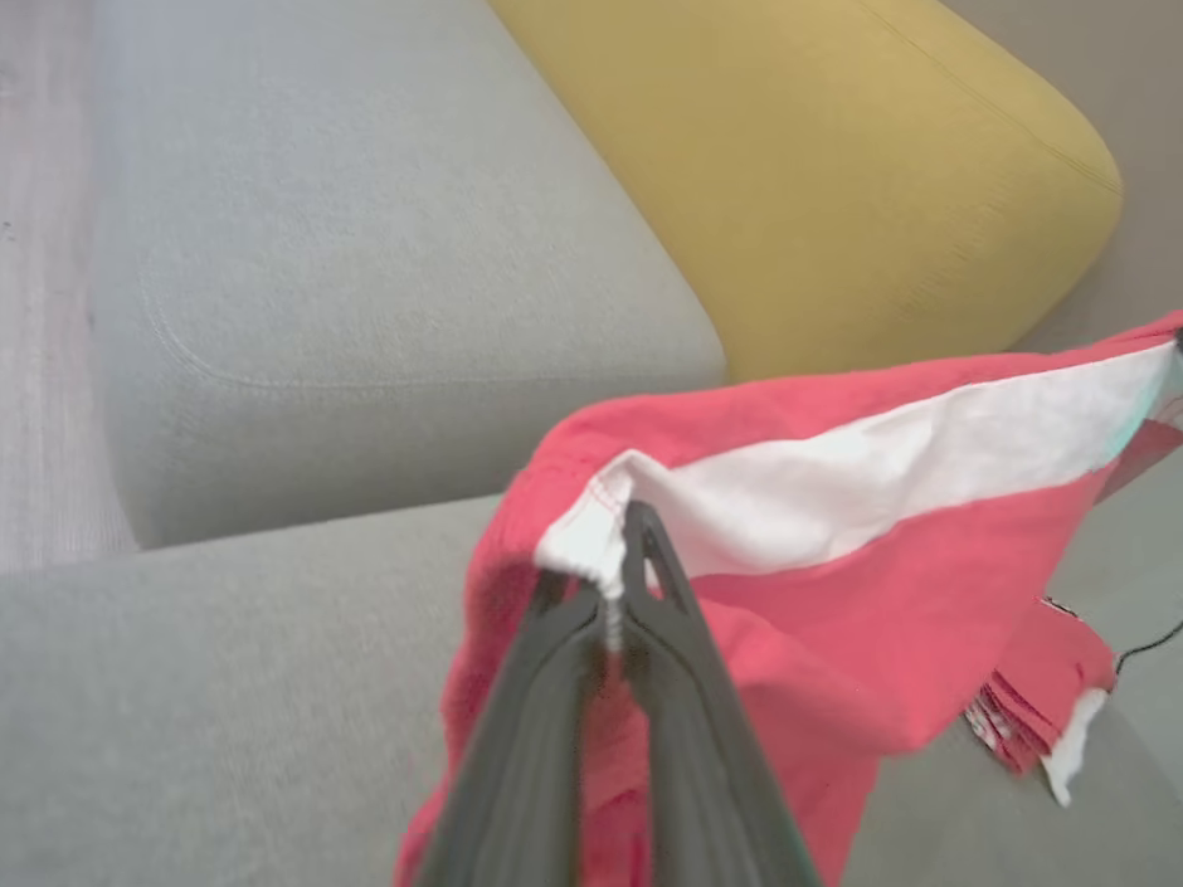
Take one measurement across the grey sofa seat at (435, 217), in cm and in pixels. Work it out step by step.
Actual size ≈ 55.6 cm
Opposite edges: (94, 272), (619, 188)
Size in pixels = sqrt((619 - 94)^2 + (272 - 188)^2) = 532 px
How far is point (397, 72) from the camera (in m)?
0.689
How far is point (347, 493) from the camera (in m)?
0.477
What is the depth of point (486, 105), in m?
0.739
